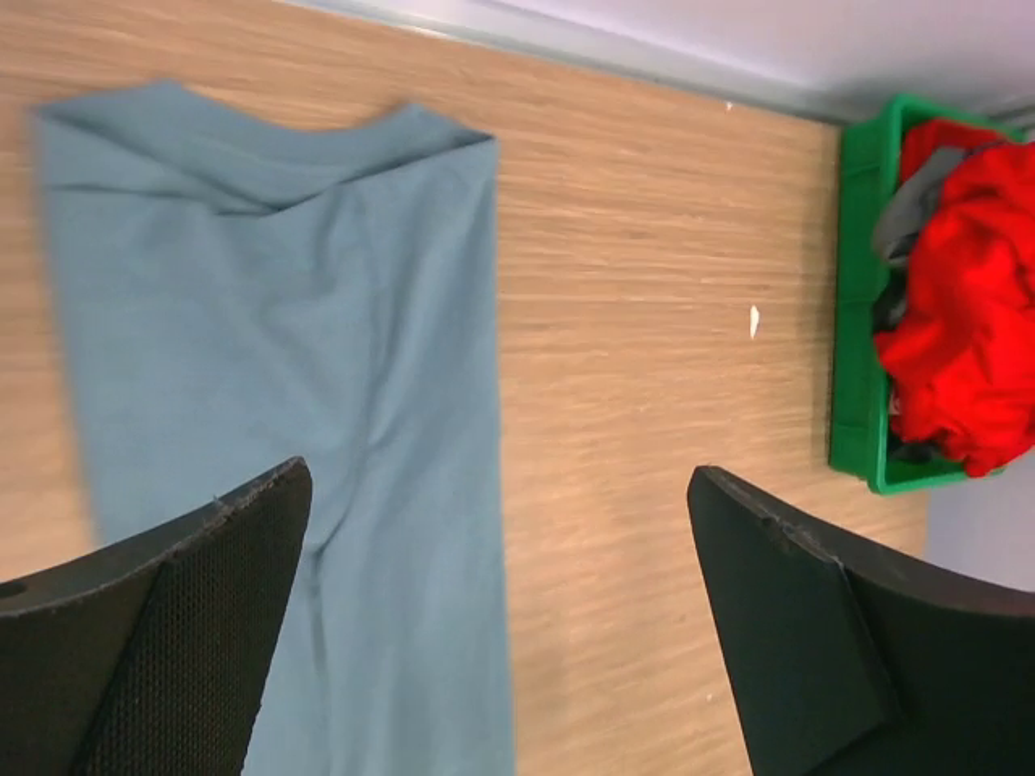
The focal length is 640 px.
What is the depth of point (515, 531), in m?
0.472
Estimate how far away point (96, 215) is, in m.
0.335
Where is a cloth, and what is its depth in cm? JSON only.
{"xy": [275, 291], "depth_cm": 38.1}
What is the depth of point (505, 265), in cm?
45.5
